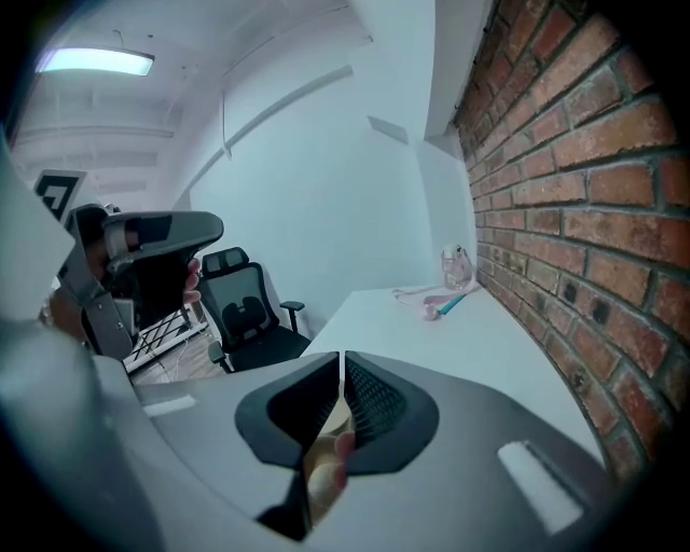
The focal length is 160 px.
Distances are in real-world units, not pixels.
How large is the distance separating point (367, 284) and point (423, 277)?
325mm

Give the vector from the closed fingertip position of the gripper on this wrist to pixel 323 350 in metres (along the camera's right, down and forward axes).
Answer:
(-0.050, 0.165, 0.318)

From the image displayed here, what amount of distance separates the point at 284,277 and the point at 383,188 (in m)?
0.93

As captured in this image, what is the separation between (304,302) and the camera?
1201 mm

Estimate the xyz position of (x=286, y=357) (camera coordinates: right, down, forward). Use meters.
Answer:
(-0.360, 0.525, 0.910)

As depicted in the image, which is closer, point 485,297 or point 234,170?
point 485,297

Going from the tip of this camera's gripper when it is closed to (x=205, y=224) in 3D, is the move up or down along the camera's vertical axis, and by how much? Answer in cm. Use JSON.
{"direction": "up", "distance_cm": 9.6}

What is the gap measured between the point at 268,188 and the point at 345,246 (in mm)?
724

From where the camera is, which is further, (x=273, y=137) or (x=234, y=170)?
(x=234, y=170)

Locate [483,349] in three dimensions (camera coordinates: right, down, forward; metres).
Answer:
(0.312, 0.173, 0.278)

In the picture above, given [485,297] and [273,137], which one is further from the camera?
[273,137]

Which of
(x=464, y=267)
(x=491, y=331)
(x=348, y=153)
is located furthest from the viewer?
(x=348, y=153)

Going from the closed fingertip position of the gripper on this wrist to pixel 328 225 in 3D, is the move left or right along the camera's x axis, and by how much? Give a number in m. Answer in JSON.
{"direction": "left", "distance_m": 0.091}

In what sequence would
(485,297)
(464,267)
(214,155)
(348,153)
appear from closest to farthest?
1. (485,297)
2. (464,267)
3. (348,153)
4. (214,155)

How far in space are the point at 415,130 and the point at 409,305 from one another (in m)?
0.76

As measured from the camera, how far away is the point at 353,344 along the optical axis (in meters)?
0.43

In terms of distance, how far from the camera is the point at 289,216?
3.439 feet

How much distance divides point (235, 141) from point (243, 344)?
1.71 m

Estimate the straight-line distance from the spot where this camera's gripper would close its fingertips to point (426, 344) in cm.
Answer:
35.2

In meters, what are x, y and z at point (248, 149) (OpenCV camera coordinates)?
(-0.775, -1.000, 1.011)

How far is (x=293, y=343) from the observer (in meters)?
1.04

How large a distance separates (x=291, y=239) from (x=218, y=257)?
58.9 cm

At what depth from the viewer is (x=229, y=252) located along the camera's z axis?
42.93 inches

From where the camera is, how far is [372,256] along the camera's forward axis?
914 mm

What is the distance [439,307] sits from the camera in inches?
19.42

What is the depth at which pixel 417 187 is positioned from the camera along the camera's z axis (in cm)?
69.4

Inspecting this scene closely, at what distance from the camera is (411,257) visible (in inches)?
32.78
